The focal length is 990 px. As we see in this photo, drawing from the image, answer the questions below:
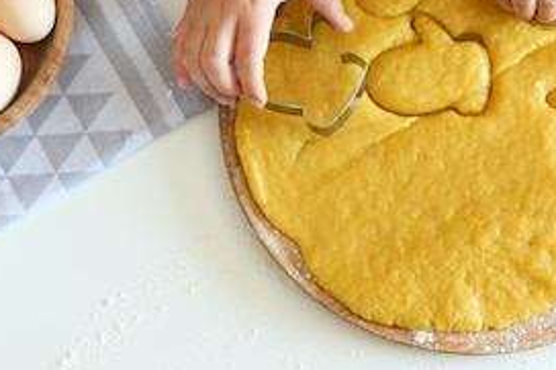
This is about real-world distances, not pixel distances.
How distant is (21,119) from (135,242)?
14 centimetres

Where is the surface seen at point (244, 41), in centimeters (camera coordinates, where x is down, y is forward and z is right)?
(-12, 80, -3)

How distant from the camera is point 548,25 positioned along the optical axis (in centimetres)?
83

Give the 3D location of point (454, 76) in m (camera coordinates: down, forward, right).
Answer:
(-0.09, 0.83, 0.15)

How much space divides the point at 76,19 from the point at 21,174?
0.14 metres

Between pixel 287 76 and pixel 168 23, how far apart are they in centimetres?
12

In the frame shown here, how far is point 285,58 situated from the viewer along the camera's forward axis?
0.86 m

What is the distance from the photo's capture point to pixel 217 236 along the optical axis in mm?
848

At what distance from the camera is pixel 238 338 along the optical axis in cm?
82

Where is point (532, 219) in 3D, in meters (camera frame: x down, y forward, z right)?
(0.03, 0.80, 0.21)

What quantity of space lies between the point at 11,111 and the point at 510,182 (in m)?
0.41

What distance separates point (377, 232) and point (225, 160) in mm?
143

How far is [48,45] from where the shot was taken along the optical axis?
0.84m

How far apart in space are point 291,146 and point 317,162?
1.1 inches

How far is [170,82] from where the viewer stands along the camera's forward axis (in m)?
0.87

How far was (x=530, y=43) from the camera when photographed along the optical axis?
83 centimetres

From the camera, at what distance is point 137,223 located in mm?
856

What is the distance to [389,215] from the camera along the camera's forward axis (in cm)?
81
